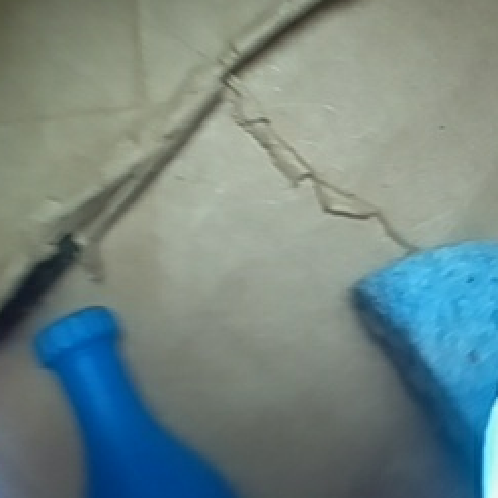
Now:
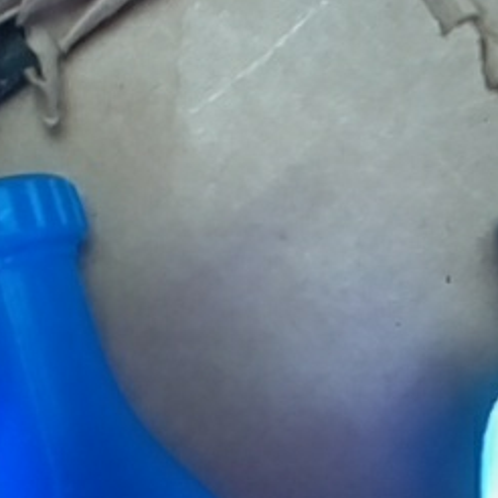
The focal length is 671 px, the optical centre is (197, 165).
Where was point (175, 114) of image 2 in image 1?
[158, 258]
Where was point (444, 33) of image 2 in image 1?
[294, 186]
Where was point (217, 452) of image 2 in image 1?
[213, 438]
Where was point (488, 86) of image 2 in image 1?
[324, 210]
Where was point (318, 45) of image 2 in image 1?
[227, 207]
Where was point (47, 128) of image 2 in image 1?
[92, 280]
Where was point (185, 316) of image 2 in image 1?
[182, 367]
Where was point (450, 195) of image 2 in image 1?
[313, 275]
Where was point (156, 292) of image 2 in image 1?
[165, 356]
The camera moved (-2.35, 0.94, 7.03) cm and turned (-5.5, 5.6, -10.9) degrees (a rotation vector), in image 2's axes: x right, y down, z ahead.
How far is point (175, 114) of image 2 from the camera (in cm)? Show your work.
Same point in image 1: (158, 258)
Lens distortion: small
Corrected for the turn = (158, 258) rotated by (5.5, -5.6, 10.9) degrees = (82, 179)
Disparity in x = 82 - 175 = -93 px
Pixels from centre = 82 - 197 = -115 px
Depth = (focal length · move right - pixels from centre · move ahead) / disparity = (671 · (-2.35) - (-115) · 7.03) / (-93) = (-1576.85 - (-808.45)) / (-93) = -768.4 / (-93) = 8.3 cm
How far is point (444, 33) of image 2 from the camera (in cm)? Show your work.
Same point in image 1: (294, 186)
Lens distortion: small
Corrected for the turn = (294, 186) rotated by (5.5, -5.6, 10.9) degrees = (229, 134)
Disparity in x = 229 - 444 = -215 px
Pixels from centre = 229 - 197 = 32 px
Depth = (focal length · move right - pixels from centre · move ahead) / disparity = (671 · (-2.35) - 32 · 7.03) / (-215) = (-1576.85 - 224.96) / (-215) = -1801.81 / (-215) = 8.4 cm
